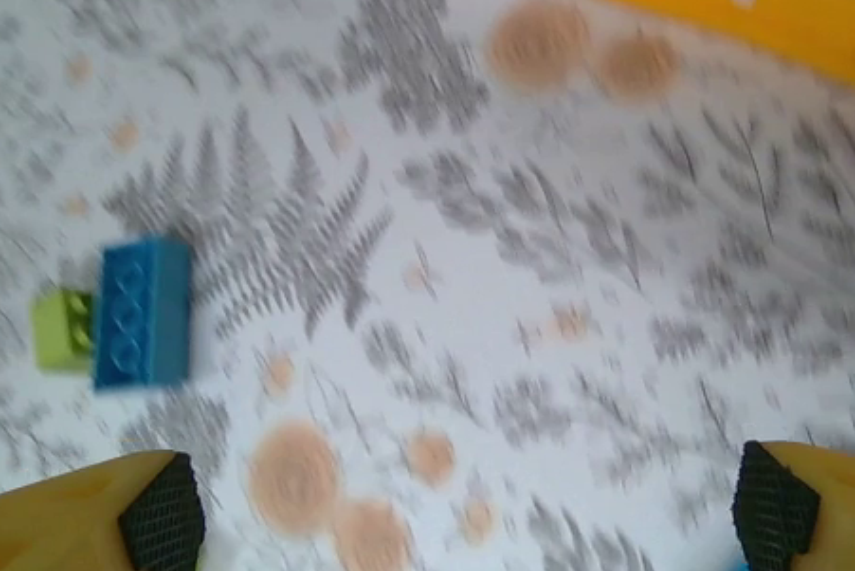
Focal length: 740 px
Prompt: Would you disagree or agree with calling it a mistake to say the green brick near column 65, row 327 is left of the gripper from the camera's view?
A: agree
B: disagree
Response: B

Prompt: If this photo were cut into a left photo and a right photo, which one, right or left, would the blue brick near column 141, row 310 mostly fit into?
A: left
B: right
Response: A

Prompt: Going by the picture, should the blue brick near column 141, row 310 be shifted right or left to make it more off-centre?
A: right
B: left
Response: B

